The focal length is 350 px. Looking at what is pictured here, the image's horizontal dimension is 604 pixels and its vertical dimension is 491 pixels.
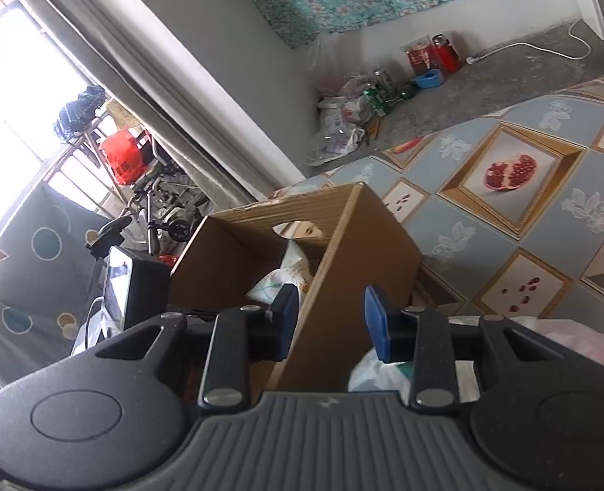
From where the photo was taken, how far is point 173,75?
143.5 centimetres

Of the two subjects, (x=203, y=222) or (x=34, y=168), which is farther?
(x=34, y=168)

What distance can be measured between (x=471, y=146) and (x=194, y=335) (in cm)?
44.2

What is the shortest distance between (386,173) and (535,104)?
0.795 ft

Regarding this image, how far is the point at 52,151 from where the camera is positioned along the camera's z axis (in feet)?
7.193

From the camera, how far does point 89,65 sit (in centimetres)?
130.4

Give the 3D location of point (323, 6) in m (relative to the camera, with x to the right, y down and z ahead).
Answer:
(0.085, -1.136, 1.459)

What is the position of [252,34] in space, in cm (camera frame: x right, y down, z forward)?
(-26.4, -102.7, 155.5)

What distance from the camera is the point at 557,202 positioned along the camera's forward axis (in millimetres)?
292

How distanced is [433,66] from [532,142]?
1402 millimetres

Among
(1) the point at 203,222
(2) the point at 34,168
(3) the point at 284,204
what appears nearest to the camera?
(3) the point at 284,204

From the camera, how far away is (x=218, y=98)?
1.478 metres

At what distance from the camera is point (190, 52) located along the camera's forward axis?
131.5 cm

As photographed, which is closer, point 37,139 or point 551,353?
point 551,353

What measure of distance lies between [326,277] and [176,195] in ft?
5.847

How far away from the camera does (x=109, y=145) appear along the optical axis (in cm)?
199.8

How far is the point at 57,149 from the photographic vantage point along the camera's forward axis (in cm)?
214.4
